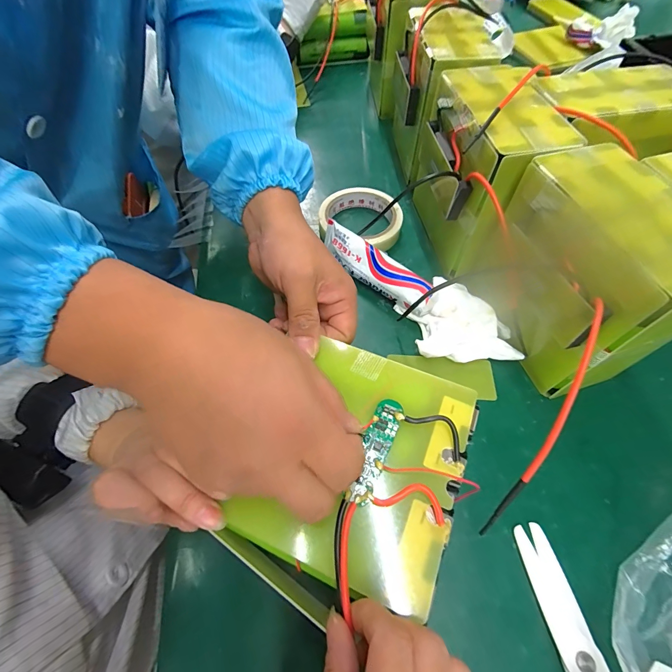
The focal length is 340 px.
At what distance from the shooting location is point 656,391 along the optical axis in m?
0.308

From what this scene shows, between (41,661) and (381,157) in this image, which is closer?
(41,661)

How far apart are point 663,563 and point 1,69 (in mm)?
551

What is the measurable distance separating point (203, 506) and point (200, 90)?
0.315 meters

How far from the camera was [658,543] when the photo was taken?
218 mm

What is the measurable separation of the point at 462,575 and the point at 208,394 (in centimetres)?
22.1

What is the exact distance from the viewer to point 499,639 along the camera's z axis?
21.9 cm

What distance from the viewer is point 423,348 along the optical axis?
315mm

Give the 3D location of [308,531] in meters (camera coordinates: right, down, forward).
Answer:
(-0.015, 0.109, 0.190)

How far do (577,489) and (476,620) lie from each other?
0.125 metres

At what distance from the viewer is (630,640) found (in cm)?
20.5

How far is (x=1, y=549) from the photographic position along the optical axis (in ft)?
0.617

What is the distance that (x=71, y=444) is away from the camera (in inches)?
10.15

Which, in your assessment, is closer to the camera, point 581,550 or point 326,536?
point 326,536

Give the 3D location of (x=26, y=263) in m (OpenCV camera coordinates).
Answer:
(-0.121, -0.028, 0.132)

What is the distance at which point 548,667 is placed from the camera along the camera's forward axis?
8.31 inches

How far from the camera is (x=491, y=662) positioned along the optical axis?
21.3 cm

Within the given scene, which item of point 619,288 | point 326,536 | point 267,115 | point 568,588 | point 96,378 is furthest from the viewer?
point 267,115

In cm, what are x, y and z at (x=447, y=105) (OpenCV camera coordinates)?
(10.3, -21.4, 31.5)

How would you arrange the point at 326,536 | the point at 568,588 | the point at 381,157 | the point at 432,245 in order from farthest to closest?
the point at 381,157 → the point at 432,245 → the point at 568,588 → the point at 326,536

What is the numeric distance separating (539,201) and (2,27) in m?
0.389

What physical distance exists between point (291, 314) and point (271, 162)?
0.125 meters

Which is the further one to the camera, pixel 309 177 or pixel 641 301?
pixel 309 177
